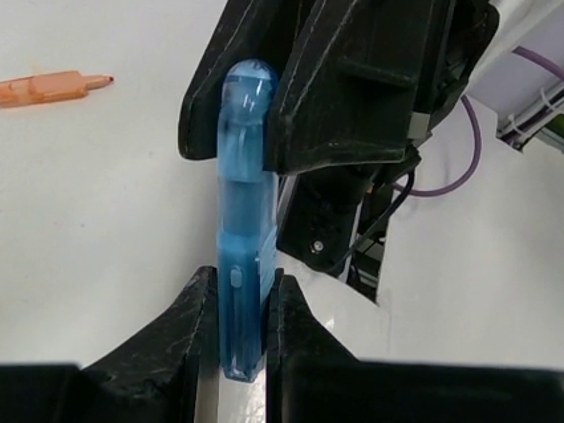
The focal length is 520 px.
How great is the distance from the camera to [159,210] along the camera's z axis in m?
0.457

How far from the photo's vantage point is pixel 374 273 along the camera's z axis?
53.0 cm

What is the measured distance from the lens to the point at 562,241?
69.3 cm

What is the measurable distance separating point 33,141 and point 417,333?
0.396 meters

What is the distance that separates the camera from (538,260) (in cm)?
65.2

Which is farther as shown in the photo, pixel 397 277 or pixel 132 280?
pixel 397 277

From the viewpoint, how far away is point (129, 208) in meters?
0.445

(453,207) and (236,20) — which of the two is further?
(453,207)

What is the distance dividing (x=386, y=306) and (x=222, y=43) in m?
0.432

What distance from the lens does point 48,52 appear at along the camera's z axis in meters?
0.494

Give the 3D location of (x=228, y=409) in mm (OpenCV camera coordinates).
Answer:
(-40, 150, 389)

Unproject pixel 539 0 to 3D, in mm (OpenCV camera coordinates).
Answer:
(159, -130, 327)

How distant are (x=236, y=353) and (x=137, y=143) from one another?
393 mm

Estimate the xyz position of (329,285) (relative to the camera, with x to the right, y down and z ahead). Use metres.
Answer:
(0.045, 0.070, 0.491)

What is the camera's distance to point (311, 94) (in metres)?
0.109

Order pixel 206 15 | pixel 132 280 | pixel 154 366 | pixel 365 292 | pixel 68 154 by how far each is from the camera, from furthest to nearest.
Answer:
pixel 206 15, pixel 365 292, pixel 68 154, pixel 132 280, pixel 154 366

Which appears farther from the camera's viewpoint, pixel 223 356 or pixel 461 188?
pixel 461 188

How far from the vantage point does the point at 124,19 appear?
22.09 inches

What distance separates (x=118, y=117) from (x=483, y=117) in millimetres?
522

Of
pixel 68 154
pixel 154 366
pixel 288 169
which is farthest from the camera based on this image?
pixel 68 154

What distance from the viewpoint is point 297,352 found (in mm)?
86

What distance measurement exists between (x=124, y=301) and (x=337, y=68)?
328mm

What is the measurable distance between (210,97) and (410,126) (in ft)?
0.259
